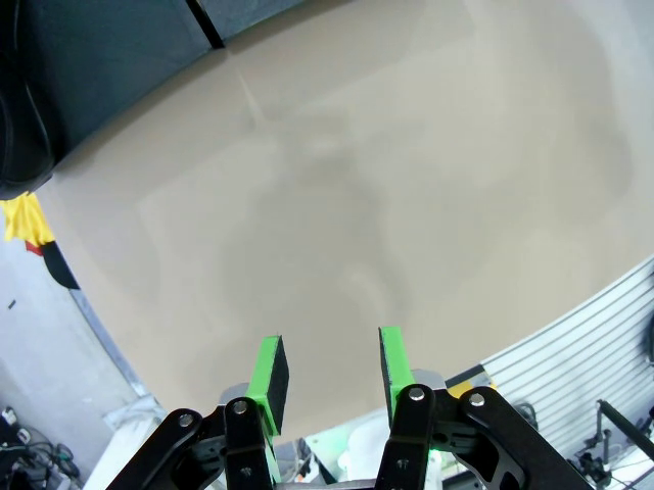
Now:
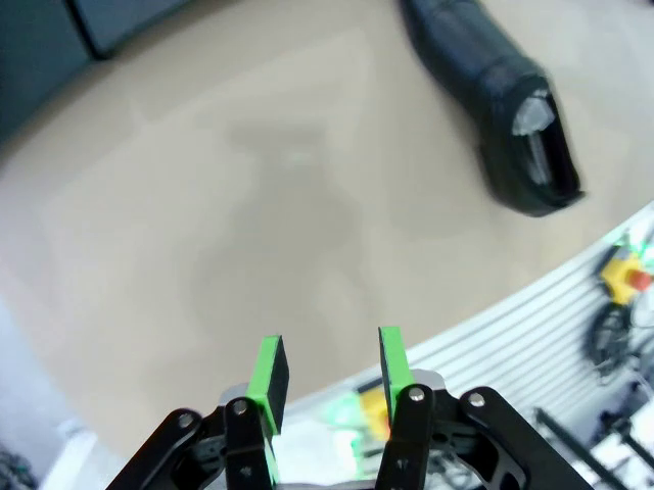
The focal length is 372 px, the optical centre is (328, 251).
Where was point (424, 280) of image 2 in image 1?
[524, 281]
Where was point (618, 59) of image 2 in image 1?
out of view
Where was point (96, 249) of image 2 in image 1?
[204, 250]
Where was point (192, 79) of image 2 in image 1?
[312, 79]
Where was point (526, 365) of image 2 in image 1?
[590, 361]
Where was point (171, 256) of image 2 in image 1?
[288, 258]
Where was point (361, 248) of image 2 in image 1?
[472, 251]
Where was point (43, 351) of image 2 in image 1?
[133, 354]
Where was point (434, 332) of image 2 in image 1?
[528, 330]
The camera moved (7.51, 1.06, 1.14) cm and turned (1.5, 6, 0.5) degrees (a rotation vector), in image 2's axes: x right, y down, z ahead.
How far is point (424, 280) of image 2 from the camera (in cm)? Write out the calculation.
Match in image 1: (524, 281)
Lens distortion: too large to triangulate
Depth by eye ≈ 37.1 cm
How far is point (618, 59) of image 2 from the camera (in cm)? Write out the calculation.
Match in image 1: out of view, so can't triangulate
Depth by eye ≈ 33.4 cm
